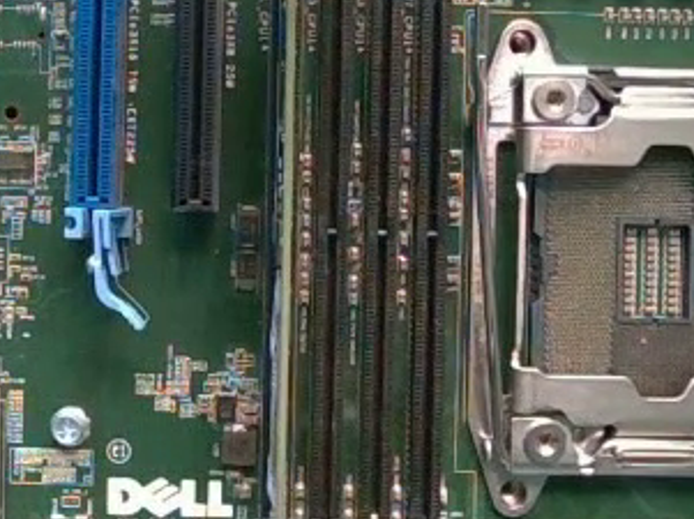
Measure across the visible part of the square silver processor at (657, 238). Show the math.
True span ≈ 8.3 cm
Edge pixels: (653, 476), (660, 72)
Span in pixels = √((660 - 653)² + (476 - 72)²) = 404 px
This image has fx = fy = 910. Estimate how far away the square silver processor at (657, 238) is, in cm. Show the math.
Distance from the camera = focal length × true span / span in pixels = 910 × 8.3 / 404 = 18.7 cm
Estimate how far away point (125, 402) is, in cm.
19.1
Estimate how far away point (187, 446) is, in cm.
19.1
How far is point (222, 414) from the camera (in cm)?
19.0
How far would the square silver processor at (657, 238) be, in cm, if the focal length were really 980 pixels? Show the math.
Distance from the camera = focal length × true span / span in pixels = 980 × 8.3 / 404 = 20.1 cm
